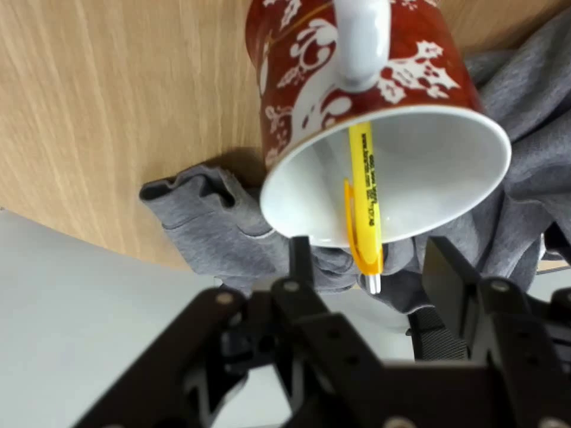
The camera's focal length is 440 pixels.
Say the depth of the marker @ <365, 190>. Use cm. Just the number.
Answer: 16.8
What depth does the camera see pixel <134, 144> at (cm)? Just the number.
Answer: 25.6
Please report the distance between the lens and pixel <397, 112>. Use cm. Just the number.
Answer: 11.6
